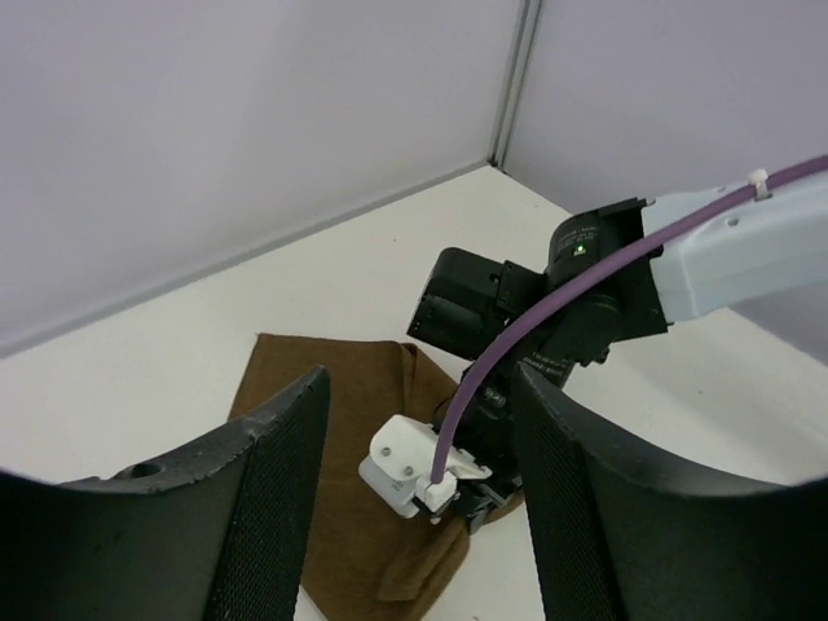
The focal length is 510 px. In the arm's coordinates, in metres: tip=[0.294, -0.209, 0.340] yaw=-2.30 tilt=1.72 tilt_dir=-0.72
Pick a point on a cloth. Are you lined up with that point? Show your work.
Cloth: pixel (378, 566)
Going straight down, the gripper lands: below the image
Error right in the image ~ -0.012 m
Error up in the image ~ 0.071 m
Image right, in the arm's axes = (cos(yaw), sin(yaw)) = (cos(-2.30), sin(-2.30)) = (-0.666, -0.746)
Image up, in the arm's axes = (-sin(yaw), cos(yaw)) = (0.746, -0.666)
Move = error right * image right + error up * image up = -0.012 * (-0.666, -0.746) + 0.071 * (0.746, -0.666) = (0.061, -0.038) m
New position = tip + move = (0.294, -0.209) + (0.061, -0.038) = (0.355, -0.247) m
Length of the move = sqrt(0.061**2 + (-0.038)**2) = 0.072 m
Lined up (within 0.02 m)? 0.072 >= 0.02, so no
